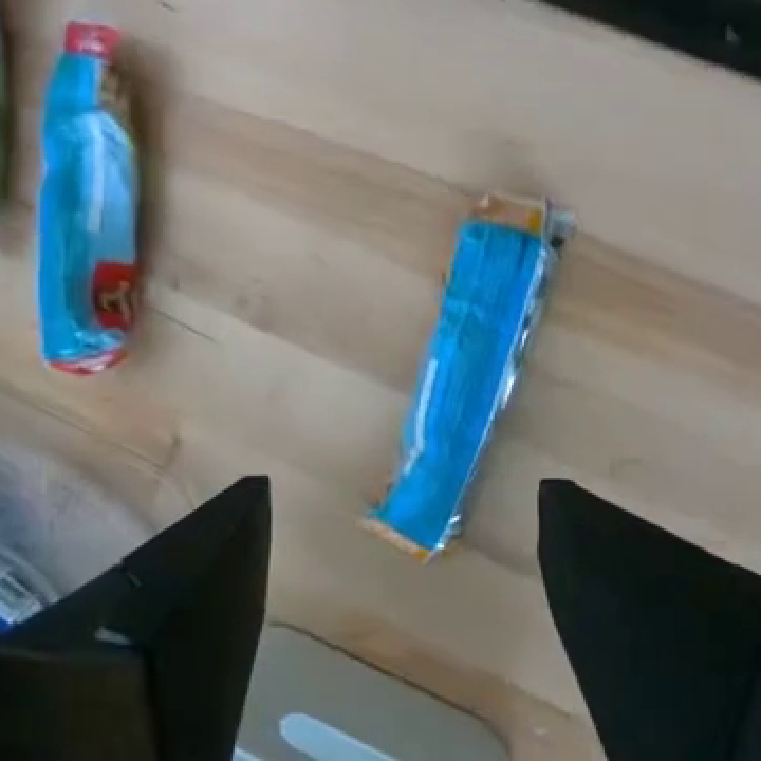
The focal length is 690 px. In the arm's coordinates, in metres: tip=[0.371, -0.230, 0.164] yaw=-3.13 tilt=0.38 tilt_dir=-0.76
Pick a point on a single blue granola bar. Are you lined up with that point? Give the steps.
Single blue granola bar: at (474, 370)
Spot straight below the gripper: (477, 410)
Error right in the picture: about -0.001 m
Error up in the picture: about 0.013 m
Picture right, in the arm's axes = (cos(yaw), sin(yaw)) = (cos(-3.13), sin(-3.13)) = (-1.000, -0.012)
Picture up, in the arm's axes = (-sin(yaw), cos(yaw)) = (0.012, -1.000)
Move = error right * picture right + error up * picture up = -0.001 * (-1.000, -0.012) + 0.013 * (0.012, -1.000) = (0.001, -0.013) m
New position = tip + move = (0.371, -0.230) + (0.001, -0.013) = (0.372, -0.243) m
Distance to move = sqrt(0.001^2 + (-0.013)^2) = 0.013 m
Lined up (within 0.02 m)? 0.013 < 0.02, so yes
